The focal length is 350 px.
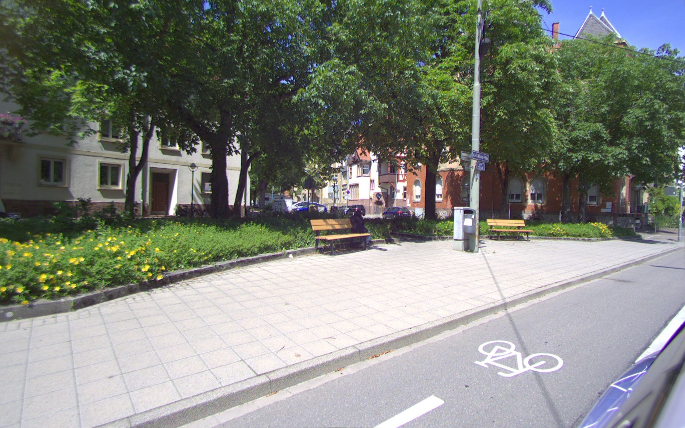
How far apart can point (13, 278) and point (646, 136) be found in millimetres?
22917

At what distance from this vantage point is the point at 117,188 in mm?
23516

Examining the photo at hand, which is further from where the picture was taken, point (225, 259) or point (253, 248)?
point (253, 248)

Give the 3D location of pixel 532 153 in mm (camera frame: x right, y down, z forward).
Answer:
(8699, -2429, 15805)

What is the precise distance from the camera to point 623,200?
110 feet

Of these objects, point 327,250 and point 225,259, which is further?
point 327,250

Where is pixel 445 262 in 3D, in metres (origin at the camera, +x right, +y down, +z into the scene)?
(2.56, 1.21, 8.45)

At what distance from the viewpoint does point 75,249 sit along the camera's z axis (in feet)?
15.4

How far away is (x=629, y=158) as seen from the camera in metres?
18.0

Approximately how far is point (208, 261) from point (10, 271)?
2.77 meters

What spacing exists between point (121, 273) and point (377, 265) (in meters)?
4.72

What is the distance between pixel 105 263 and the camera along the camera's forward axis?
4714 mm

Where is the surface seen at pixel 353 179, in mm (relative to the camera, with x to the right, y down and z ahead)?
(2864, -5337, 64132)

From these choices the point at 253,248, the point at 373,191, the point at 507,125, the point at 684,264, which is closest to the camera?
the point at 253,248

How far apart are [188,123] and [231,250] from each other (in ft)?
20.8

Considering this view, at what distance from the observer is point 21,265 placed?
4019 mm

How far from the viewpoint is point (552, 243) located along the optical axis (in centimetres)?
1407

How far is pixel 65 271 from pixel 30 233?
3.41m

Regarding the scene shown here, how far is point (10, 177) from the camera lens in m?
19.2

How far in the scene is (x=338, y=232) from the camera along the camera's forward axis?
10428 millimetres

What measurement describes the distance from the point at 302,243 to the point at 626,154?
21.1 metres

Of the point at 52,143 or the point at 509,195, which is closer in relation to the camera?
the point at 52,143

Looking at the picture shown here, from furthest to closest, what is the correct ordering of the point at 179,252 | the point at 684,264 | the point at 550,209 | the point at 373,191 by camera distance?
the point at 373,191, the point at 550,209, the point at 684,264, the point at 179,252
